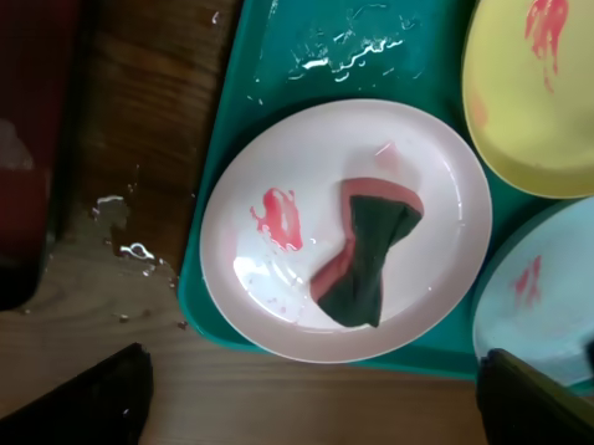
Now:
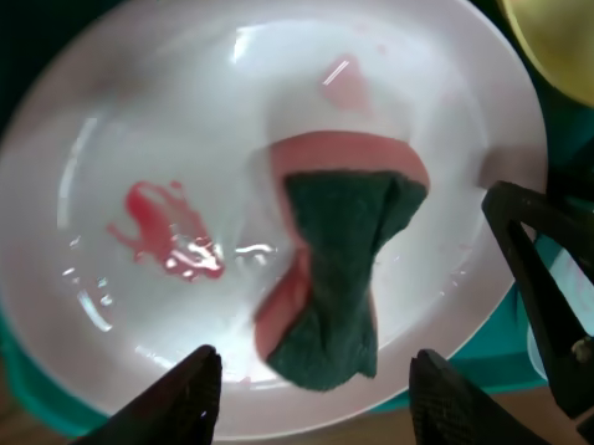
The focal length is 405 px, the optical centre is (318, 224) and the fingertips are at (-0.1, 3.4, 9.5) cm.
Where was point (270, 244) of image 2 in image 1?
[332, 235]
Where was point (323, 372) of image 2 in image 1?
[350, 313]
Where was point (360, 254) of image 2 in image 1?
[382, 243]
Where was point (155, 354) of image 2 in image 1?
[252, 293]
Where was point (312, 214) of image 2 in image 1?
[361, 217]
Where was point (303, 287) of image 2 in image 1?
[347, 261]
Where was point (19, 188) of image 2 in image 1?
[228, 181]
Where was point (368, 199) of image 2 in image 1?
[391, 214]
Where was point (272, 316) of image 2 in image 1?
[324, 278]
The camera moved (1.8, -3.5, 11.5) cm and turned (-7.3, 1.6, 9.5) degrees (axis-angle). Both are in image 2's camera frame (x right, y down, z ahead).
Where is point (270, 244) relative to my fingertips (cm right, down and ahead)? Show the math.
Same point in image 1: (332, 235)
Lens distortion: small
With the camera's turn undone = (332, 235) rotated by (7.3, -1.6, -9.5) degrees = (318, 182)
Shift in y = 182 - 244 = -62 px
Pixels from centre = 182 - 224 = -42 px
Depth = (focal length · move down - pixels from centre · move ahead) / shift = (405 · (-3.5) - (-42) · 11.5) / (-62) = (-1417.5 - (-483)) / (-62) = -934.5 / (-62) = 15.1 cm
Right of the camera = (x - centre x) · depth / focal length = (270 - 318) · 15.1 / 405 = -1.8 cm
Down from the camera = (y - centre y) · depth / focal length = (244 - 224) · 15.1 / 405 = 0.7 cm
Offset = (right, down, depth) - fingertips = (-1.8, 0.7, 15.1) - (-0.1, 3.4, 9.5) = (-1.7, -2.7, 5.6) cm
If I closed now, would that point be between the fingertips? no
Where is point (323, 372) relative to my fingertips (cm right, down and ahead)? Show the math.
Same point in image 1: (350, 313)
Lens distortion: small
With the camera's turn undone = (350, 313) rotated by (7.3, -1.6, -9.5) degrees = (348, 255)
Shift in y = 255 - 372 = -117 px
Pixels from centre = 255 - 224 = 31 px
Depth = (focal length · move down - pixels from centre · move ahead) / shift = (405 · (-3.5) - 31 · 11.5) / (-117) = (-1417.5 - 356.5) / (-117) = -1774 / (-117) = 15.2 cm
Right of the camera = (x - centre x) · depth / focal length = (323 - 318) · 15.2 / 405 = 0.2 cm
Down from the camera = (y - centre y) · depth / focal length = (372 - 224) · 15.2 / 405 = 5.6 cm
Offset = (right, down, depth) - fingertips = (0.2, 5.6, 15.2) - (-0.1, 3.4, 9.5) = (0.3, 2.2, 5.7) cm
If I closed now, would that point be between the fingertips? no
